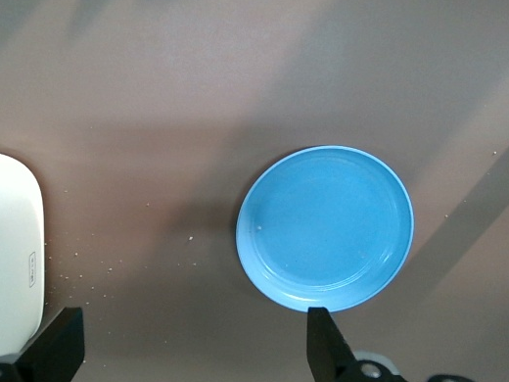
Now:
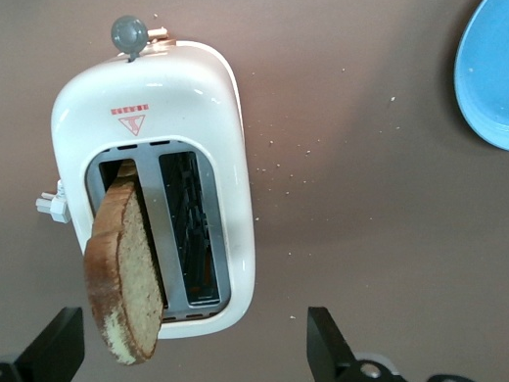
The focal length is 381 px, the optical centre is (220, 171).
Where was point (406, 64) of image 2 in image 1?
[204, 211]
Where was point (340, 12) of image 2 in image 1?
[148, 156]
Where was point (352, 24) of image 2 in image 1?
[159, 169]
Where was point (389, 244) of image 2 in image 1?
[181, 369]
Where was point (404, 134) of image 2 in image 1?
[200, 271]
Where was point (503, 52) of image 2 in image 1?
[286, 218]
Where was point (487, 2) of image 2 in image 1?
[270, 177]
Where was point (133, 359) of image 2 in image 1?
out of view
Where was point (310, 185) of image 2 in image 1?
[110, 300]
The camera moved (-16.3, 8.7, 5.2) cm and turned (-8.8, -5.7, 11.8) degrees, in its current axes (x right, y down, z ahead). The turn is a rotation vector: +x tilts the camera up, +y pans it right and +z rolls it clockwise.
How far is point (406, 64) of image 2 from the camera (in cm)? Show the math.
Match in image 1: (204, 211)
Lens distortion: small
Without the rotation = (204, 211) rotated by (8.8, 5.7, -11.8) degrees = (244, 151)
Disparity in x = 244 − 406 = -162 px
Pixels from centre = 244 − 220 = 24 px
Depth = (focal length × move right − pixels from centre × move ahead) / disparity = (381 × (-16.3) − 24 × 5.2) / (-162) = (-6210.3 − 124.8) / (-162) = -6335.1 / (-162) = 39.1 cm
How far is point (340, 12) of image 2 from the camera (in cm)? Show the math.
Match in image 1: (148, 156)
Lens distortion: small
Without the rotation = (148, 156) rotated by (8.8, 5.7, -11.8) degrees = (178, 109)
Disparity in x = 178 − 340 = -162 px
Pixels from centre = 178 − 220 = -42 px
Depth = (focal length × move right − pixels from centre × move ahead) / disparity = (381 × (-16.3) − (-42) × 5.2) / (-162) = (-6210.3 − (-218.4)) / (-162) = -5991.9 / (-162) = 37.0 cm
